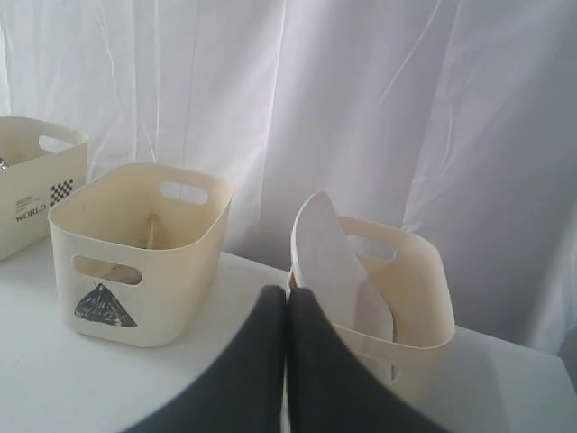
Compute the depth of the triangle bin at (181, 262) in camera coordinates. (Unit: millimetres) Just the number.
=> 505
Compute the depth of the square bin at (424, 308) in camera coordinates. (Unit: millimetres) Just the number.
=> 579
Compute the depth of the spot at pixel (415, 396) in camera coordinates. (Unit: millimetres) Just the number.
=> 432
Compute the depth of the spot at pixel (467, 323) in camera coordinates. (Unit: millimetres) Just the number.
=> 760
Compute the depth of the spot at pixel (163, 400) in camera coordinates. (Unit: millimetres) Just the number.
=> 496
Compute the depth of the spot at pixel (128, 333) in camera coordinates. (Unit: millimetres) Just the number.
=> 546
